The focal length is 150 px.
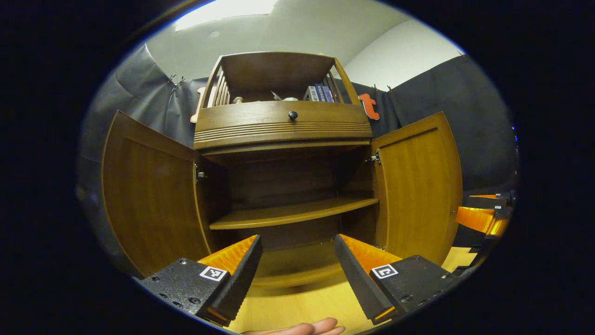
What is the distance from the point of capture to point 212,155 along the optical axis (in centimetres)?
34.7

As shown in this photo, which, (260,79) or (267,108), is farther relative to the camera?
(260,79)

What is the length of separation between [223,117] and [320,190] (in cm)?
57.2

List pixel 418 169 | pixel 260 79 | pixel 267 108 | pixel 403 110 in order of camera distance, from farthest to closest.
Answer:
pixel 403 110
pixel 260 79
pixel 267 108
pixel 418 169

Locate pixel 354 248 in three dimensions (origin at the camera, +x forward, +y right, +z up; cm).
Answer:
(10.8, 5.1, -7.9)

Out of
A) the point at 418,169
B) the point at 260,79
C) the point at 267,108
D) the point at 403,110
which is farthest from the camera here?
the point at 403,110

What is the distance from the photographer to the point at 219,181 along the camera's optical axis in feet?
1.66

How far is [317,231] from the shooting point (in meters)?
0.70

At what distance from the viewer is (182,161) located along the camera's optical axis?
0.841 feet

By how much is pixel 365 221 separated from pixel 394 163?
29.9cm

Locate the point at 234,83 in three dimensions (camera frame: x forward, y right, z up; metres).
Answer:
(0.624, -0.340, 0.536)

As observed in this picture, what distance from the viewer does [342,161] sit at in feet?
2.16

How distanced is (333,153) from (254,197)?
41.9 cm

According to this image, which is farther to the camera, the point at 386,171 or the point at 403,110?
the point at 403,110

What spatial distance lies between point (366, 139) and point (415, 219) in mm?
317

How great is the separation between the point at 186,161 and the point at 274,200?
47.6 cm

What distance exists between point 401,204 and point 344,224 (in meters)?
0.42

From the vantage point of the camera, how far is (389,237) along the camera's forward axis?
375mm

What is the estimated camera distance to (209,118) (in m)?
0.34

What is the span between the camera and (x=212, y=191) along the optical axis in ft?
1.36

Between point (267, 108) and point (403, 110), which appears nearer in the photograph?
point (267, 108)

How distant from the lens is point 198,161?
1.085ft

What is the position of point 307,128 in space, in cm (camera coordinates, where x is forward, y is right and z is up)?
(38.7, 2.8, 12.7)
